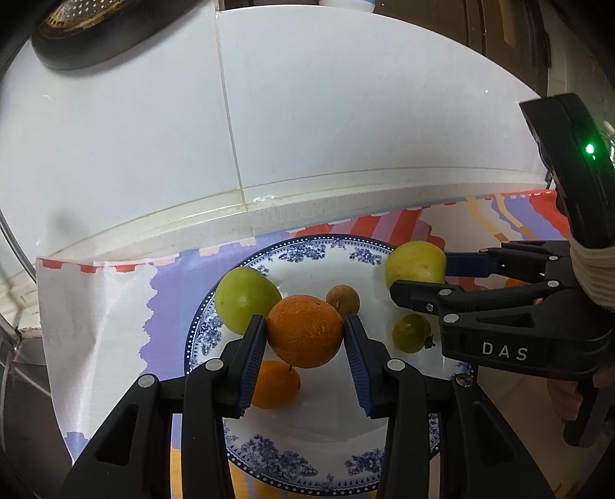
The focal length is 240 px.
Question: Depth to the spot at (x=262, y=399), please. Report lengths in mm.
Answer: ~116 mm

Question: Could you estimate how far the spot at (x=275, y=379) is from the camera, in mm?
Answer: ~122 mm

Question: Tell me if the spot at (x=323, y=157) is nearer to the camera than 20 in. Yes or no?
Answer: yes

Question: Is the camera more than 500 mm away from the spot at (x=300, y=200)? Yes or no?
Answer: no

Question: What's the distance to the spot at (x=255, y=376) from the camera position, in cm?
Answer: ~8.4 cm

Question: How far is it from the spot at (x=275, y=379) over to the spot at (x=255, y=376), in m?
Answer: ~0.043 m

